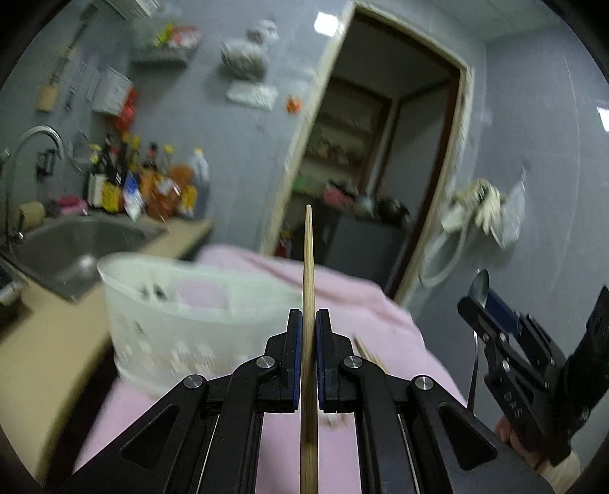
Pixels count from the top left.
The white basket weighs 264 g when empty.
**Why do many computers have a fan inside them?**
The fan moves air past hot parts to keep them from overheating.

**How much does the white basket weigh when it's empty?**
264 g

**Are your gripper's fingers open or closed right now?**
They are closed around a thin wooden stick.

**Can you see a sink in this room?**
Yes, on the left

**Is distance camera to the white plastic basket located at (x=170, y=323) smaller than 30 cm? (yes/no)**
Yes

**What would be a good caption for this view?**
A gripper holds a thin wooden stick upright in a kitchen with grey walls.

